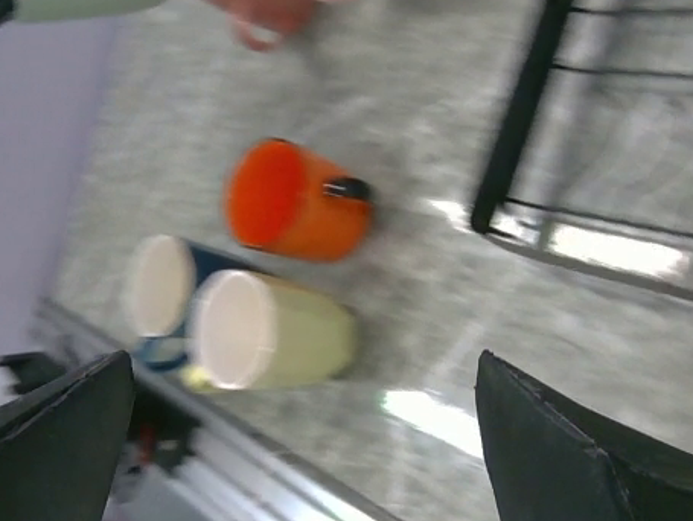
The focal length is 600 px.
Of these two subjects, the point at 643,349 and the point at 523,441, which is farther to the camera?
the point at 643,349

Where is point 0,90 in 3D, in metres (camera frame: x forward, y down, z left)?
(0.733, -0.212, 0.431)

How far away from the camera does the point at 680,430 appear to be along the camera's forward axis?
338mm

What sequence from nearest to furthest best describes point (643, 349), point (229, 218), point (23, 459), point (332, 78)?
1. point (23, 459)
2. point (643, 349)
3. point (229, 218)
4. point (332, 78)

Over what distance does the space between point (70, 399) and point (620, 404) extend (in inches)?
13.21

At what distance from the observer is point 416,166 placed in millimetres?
477

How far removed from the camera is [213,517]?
0.550 m

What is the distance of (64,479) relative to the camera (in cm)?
10.6

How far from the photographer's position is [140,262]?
1.640ft

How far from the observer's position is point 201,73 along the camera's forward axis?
0.676m

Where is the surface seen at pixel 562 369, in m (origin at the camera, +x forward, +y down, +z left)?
(0.383, 0.070, -0.138)

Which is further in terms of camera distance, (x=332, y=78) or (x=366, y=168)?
(x=332, y=78)

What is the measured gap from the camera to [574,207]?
1.300 feet

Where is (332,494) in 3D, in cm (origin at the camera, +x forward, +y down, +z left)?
(47.2, 18.8, 1.1)

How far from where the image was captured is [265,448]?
52.4 cm

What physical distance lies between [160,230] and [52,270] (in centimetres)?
25.9

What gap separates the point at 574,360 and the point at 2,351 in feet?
2.491

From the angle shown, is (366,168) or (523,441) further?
(366,168)

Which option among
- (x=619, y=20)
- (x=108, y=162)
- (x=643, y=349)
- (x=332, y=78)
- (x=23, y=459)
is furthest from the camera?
(x=108, y=162)

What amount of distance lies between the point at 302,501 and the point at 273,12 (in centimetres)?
43.3

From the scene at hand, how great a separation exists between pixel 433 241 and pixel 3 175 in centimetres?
59.7

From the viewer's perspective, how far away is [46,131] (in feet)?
2.566

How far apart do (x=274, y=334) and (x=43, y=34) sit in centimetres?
60.1
